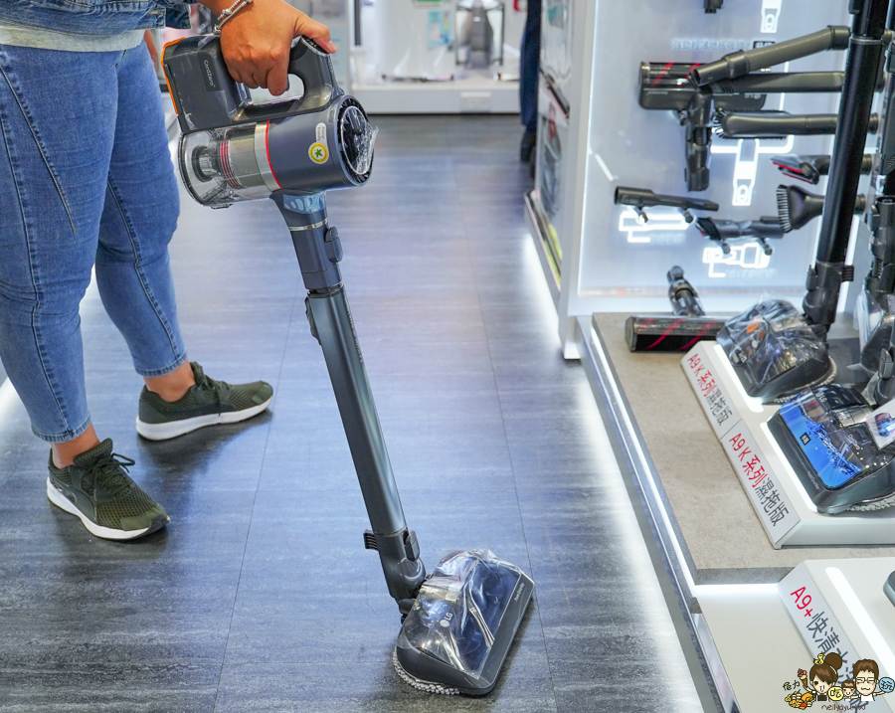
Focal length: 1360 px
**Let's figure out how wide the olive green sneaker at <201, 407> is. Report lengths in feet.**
0.4ft

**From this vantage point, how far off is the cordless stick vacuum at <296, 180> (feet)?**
5.7ft

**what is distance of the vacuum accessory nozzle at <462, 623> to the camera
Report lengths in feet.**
6.5ft

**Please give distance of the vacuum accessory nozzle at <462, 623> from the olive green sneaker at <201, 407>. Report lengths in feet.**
2.6ft

